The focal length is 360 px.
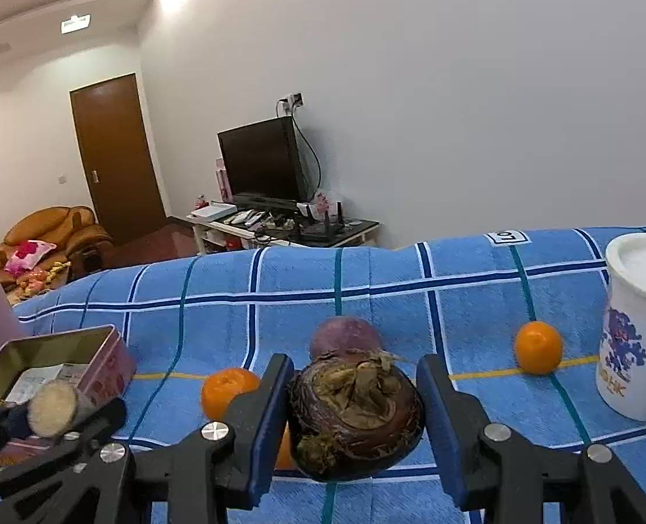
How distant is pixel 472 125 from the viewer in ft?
3.589

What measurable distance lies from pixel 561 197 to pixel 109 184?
441.0 cm

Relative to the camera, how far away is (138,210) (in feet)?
13.149

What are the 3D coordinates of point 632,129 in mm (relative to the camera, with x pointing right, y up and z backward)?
(870, 394, -671)

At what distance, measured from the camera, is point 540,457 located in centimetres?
6.2

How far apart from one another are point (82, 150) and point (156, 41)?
1.520 metres

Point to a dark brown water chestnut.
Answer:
(355, 420)

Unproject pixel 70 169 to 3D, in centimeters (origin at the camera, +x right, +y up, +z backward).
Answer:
(-300.0, 109.9, -332.5)

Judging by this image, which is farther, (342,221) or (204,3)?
(204,3)

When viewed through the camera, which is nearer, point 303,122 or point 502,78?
point 502,78

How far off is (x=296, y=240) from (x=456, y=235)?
0.663m

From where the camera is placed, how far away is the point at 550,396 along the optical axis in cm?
19.1

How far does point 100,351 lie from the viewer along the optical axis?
0.852 ft

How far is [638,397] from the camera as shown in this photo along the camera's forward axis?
0.459 ft

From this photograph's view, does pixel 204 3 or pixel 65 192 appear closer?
pixel 204 3

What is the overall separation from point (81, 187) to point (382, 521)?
4.531 m

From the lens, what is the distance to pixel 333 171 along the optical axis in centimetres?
171.8

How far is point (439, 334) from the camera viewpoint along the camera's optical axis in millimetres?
260
